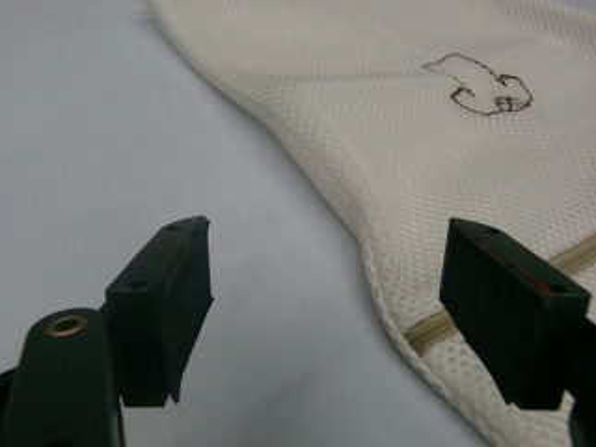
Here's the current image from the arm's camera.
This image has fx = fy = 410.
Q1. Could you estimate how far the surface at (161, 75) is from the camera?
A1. I'd say 10.1 inches.

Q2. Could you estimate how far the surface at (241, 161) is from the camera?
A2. I'd say 8.3 inches.

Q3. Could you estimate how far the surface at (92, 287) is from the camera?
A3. I'd say 6.3 inches.

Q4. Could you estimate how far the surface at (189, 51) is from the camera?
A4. I'd say 10.3 inches.

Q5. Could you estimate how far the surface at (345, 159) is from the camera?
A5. I'd say 7.6 inches.

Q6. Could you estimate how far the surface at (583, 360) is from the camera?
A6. I'd say 2.7 inches.

